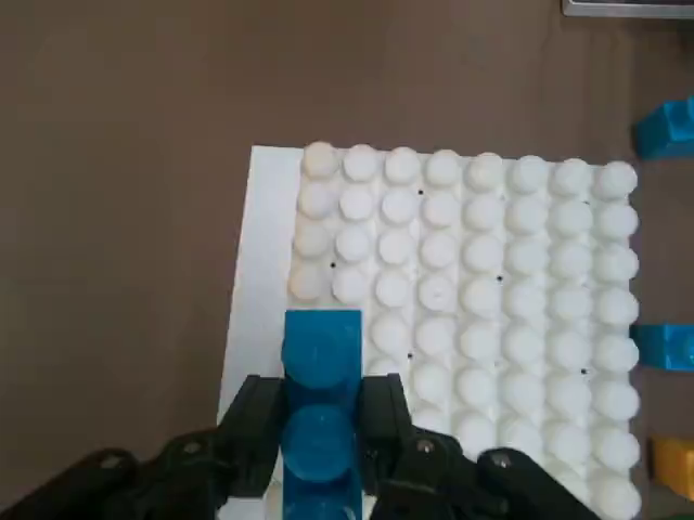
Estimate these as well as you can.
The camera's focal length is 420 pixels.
<question>Depth reading at pixel (658, 282) in centimetres? Roughly is fine. Just the number.</question>
<answer>33</answer>
<question>Depth reading at pixel (106, 107) in centimetres? Roughly is fine. Just the number.</question>
<answer>37</answer>
<question>Depth reading at pixel (315, 94) in centimetres? Roughly is fine. Just the number.</question>
<answer>36</answer>
<question>Depth reading at pixel (519, 142) in centimetres? Roughly is fine. Just the number.</question>
<answer>35</answer>
<question>Depth reading at pixel (621, 249) in centimetres? Roughly is fine. Just the number.</question>
<answer>30</answer>
